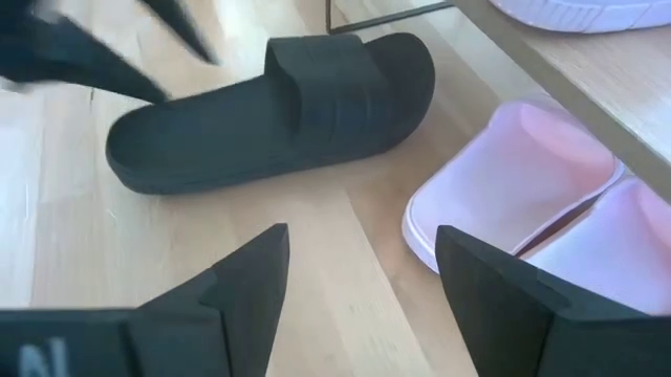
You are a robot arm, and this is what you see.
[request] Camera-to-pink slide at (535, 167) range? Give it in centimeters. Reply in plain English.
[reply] Close to 27.5 centimetres.
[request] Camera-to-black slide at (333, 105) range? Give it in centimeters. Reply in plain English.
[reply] Close to 27.0 centimetres.
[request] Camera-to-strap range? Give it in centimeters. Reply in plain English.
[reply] Close to 28.4 centimetres.
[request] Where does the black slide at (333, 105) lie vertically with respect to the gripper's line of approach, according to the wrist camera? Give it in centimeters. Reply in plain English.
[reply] Around 2.2 centimetres up, I think.
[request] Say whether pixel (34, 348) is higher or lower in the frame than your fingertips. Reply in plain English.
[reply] Pixel (34, 348) is lower in the frame.
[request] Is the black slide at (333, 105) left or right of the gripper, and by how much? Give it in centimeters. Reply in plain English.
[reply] 1.1 centimetres to the left to line up with the black slide at (333, 105).
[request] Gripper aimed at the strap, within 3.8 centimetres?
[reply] no
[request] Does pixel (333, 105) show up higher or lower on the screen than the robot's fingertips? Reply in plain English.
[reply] In the photo, pixel (333, 105) appears higher than the robot's fingertips.
